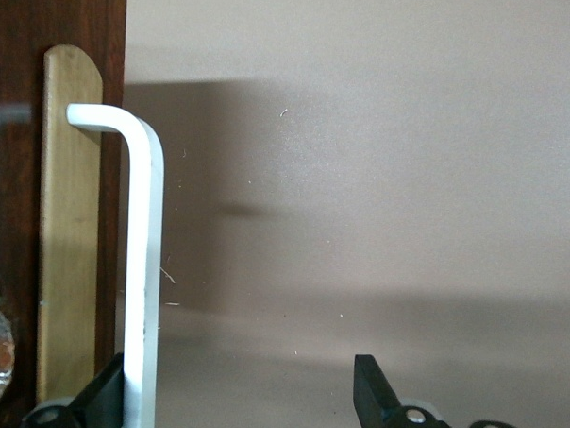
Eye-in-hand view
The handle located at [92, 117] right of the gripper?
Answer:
no
